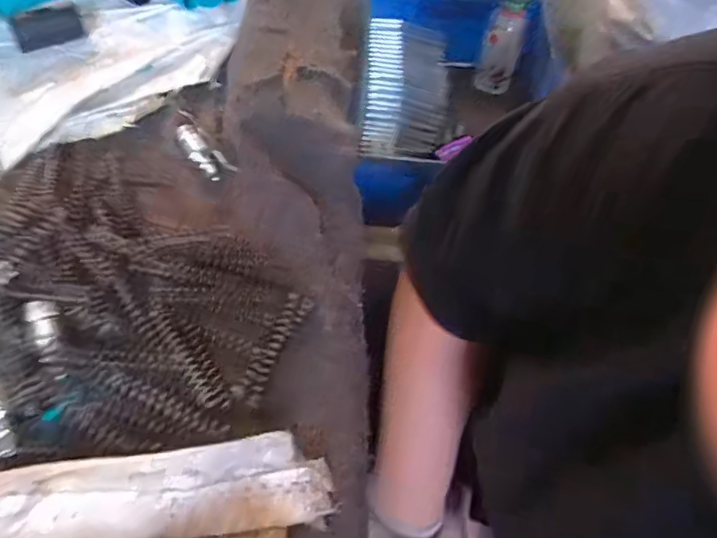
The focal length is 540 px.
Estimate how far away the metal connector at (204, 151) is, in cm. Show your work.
Opposite edges: (178, 126), (223, 175)
Physical size ≈ 5.1 cm
Apparent size = sqrt((223 - 178)^2 + (175 - 126)^2) = 67 px
Depth = focal length * physical size / apparent size = 540 * 5.1 / 67 = 41.1 cm
